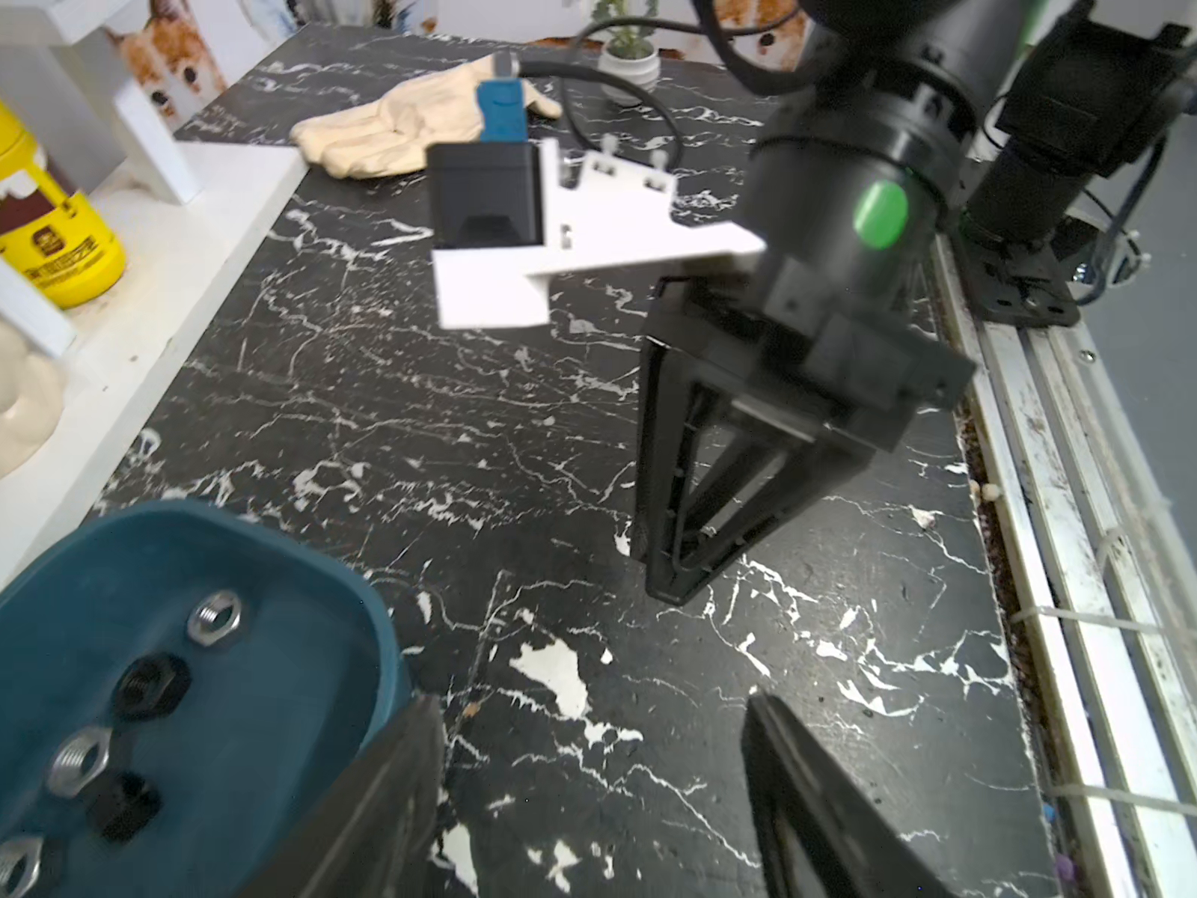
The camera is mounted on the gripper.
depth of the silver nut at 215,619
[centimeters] 25.1cm
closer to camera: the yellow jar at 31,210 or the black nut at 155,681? The black nut
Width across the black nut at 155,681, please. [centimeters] 2.9cm
